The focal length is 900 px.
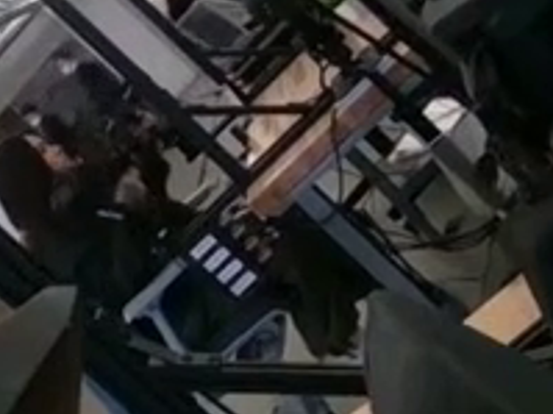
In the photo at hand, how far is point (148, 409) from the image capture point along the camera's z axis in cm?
74.2

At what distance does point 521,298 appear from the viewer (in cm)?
86.8

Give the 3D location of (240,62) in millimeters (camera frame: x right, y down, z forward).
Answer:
(-127, -479, 2991)

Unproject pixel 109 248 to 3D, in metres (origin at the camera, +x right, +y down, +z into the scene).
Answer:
(-0.416, 0.103, 2.209)

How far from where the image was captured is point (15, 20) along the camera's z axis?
4.889 metres

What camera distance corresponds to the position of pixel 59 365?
0.086 meters

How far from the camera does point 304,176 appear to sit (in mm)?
1991

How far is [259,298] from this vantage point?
2.270 m

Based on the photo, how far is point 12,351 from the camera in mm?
82

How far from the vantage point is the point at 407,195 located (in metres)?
3.235

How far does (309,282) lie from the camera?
2.316 metres

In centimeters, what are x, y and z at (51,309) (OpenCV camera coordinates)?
(-2.4, 1.1, 9.5)
